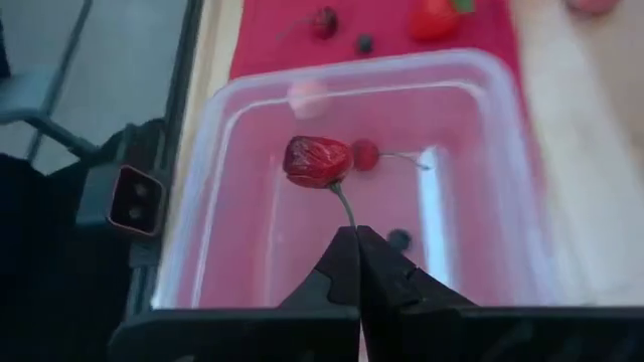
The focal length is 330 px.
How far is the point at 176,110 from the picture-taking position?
0.296 metres

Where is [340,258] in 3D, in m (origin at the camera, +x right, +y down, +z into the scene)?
(0.004, 0.019, 0.080)

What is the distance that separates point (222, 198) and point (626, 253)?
23.2 cm

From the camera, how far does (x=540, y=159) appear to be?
208 mm

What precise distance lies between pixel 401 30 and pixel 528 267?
21.3 centimetres

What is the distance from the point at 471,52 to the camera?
0.563ft

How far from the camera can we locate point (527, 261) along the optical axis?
0.135 meters

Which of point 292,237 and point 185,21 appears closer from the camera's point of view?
point 292,237

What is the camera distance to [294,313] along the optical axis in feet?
0.115

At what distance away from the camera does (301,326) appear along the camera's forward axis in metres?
0.035

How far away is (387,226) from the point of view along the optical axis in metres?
0.211

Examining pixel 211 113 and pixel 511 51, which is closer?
pixel 211 113

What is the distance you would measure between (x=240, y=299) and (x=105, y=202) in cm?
10.6

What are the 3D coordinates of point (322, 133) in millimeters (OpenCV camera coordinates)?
(0, -35, 233)

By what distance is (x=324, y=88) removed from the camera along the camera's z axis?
0.202 m

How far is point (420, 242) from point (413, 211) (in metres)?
0.021

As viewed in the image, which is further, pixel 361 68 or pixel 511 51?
pixel 511 51
